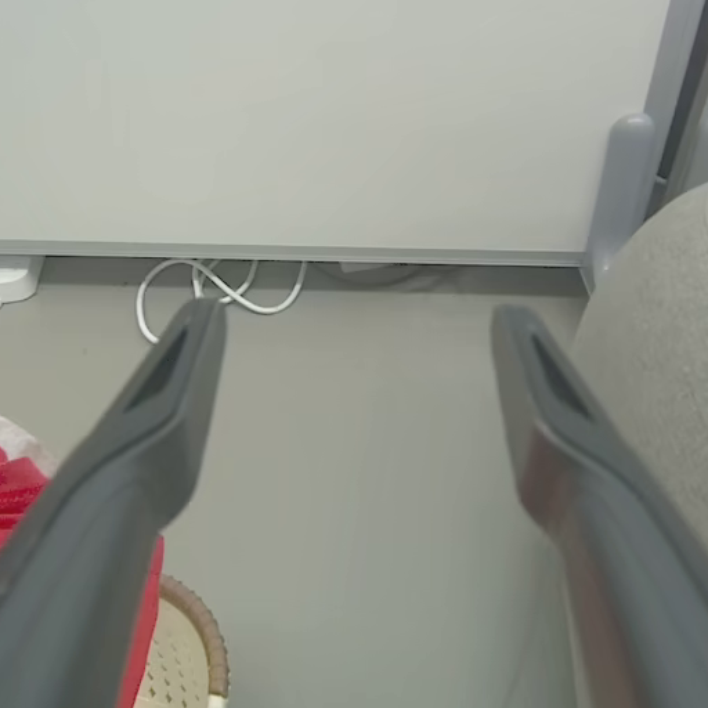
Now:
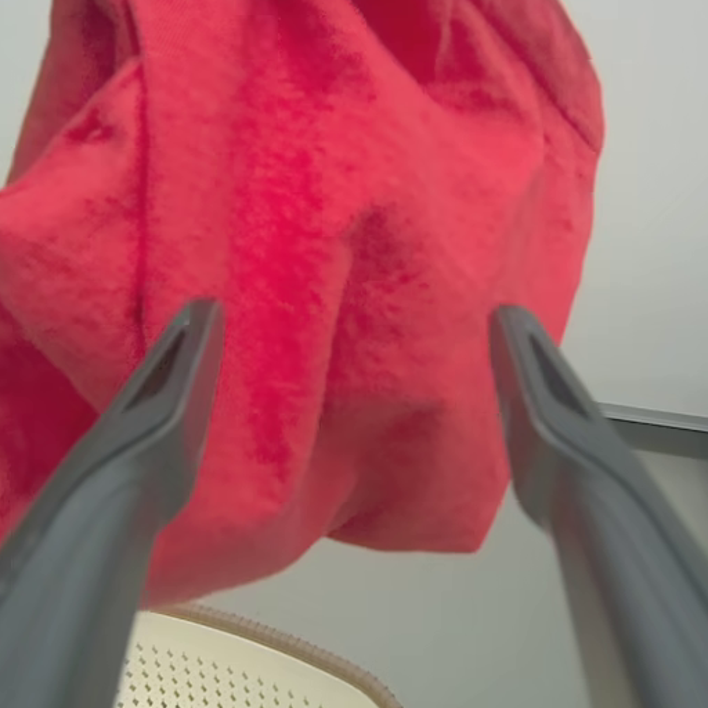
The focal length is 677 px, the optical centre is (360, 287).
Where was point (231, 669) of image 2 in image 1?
hidden
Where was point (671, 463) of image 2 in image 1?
[533, 305]
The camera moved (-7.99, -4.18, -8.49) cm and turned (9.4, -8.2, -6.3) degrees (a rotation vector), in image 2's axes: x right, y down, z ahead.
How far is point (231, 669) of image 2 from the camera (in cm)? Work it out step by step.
Same point in image 1: hidden, so can't triangulate
Estimated depth ~ 49.6 cm
